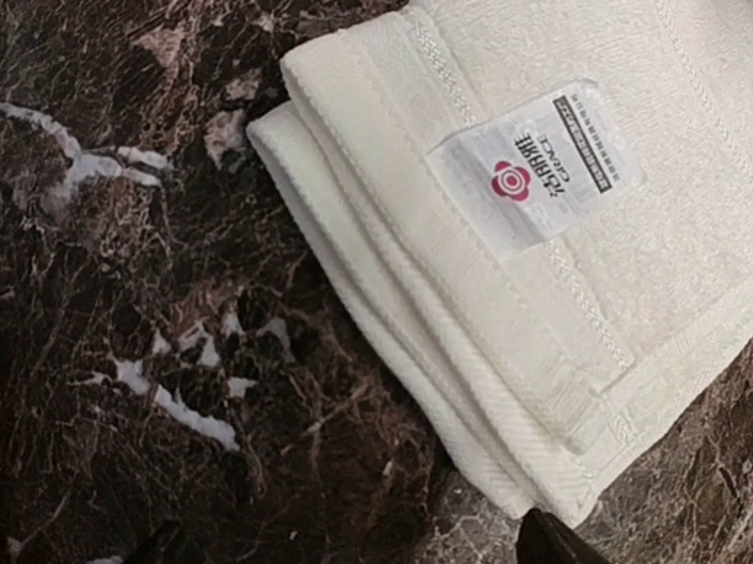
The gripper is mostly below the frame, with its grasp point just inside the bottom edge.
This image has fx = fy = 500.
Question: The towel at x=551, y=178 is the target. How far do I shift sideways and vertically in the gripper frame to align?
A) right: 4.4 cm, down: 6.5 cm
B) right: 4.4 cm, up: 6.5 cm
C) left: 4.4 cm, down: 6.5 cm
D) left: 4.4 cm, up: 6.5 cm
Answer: B

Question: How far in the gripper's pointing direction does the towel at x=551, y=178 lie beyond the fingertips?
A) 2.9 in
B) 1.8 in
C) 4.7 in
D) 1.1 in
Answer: B

